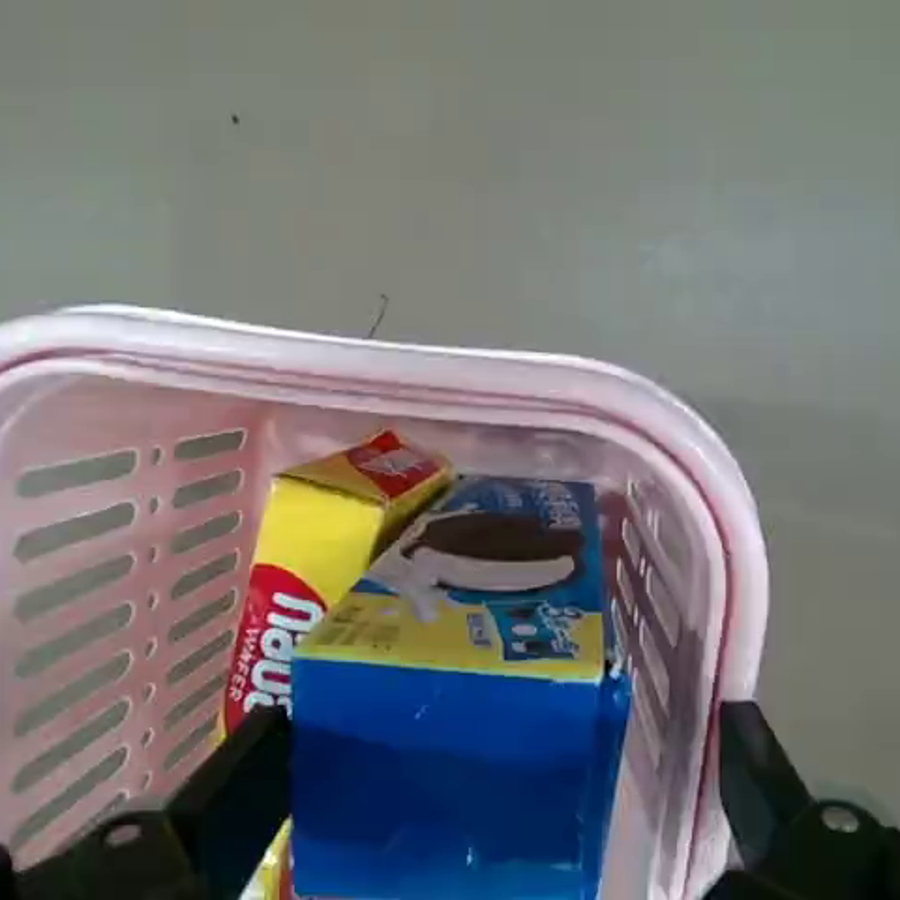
To grab the yellow packet located at column 306, row 582 from the side while staying clear of the blue packet located at column 454, row 749, approach from its left or right side, camera's view?
(1) right
(2) left
=> 2
If you push the yellow packet located at column 306, row 582 sideways from its left side, as seen from the camera, does it move toward the gripper or away from the gripper?
(1) away from the gripper
(2) toward the gripper
=> 2
Calling sorted(objects, key=lambda o: o.y) on pixel coordinates with y pointing down, which is first, the blue packet located at column 454, row 749 or the yellow packet located at column 306, row 582?
(1) the yellow packet
(2) the blue packet
=> 1
